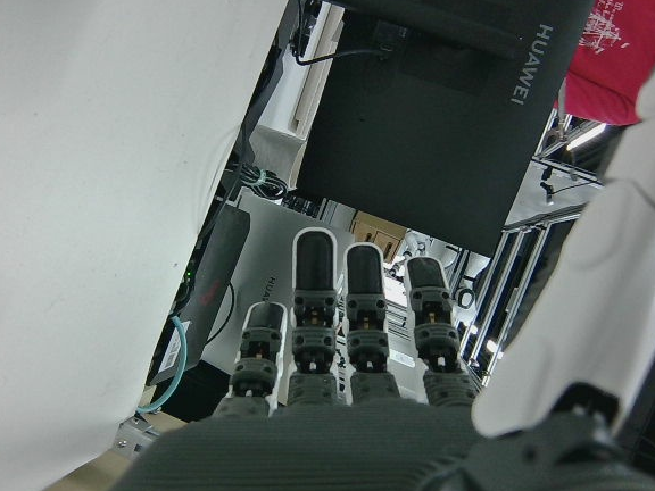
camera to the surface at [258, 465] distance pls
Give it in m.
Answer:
0.083 m
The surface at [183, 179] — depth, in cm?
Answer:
48.7 cm
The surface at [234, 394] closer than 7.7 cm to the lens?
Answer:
No
